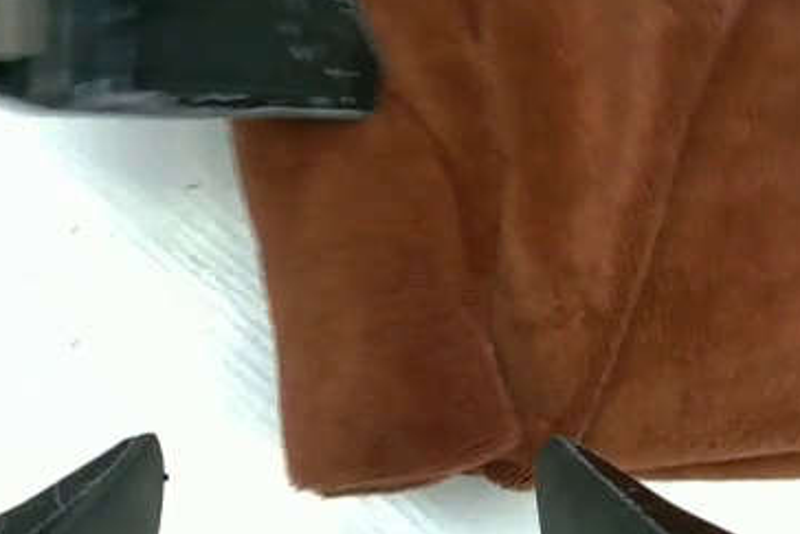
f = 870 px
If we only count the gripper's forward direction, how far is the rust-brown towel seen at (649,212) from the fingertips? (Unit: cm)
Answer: 7.0
